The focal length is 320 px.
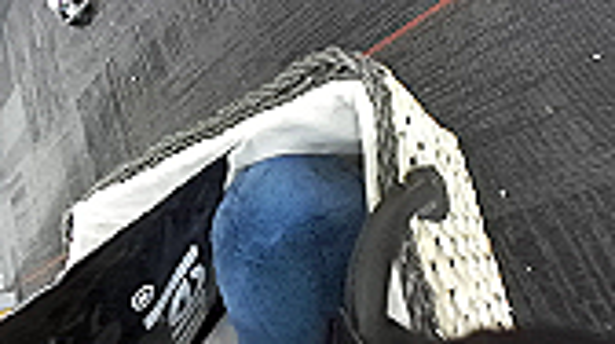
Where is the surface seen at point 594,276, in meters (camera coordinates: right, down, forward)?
(0.280, 0.096, 0.300)

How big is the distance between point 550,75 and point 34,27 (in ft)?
4.466

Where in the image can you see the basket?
(441, 228)

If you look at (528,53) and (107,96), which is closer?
(528,53)

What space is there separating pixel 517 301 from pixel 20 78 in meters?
1.507

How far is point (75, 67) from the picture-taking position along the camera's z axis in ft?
2.834

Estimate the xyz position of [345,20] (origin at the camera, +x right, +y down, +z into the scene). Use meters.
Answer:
(0.063, -0.207, 0.425)

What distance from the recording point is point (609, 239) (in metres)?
0.293

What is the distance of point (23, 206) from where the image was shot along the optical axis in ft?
3.714

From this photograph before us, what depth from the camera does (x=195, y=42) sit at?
592mm

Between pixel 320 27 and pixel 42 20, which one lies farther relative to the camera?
pixel 42 20

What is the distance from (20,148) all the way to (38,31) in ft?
1.397

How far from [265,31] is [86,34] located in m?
0.616

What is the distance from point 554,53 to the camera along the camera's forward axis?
0.310 meters

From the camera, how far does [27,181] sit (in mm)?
1113

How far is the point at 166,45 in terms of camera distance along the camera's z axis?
2.105 ft

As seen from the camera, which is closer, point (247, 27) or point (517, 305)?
point (517, 305)

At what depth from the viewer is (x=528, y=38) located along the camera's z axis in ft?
1.050
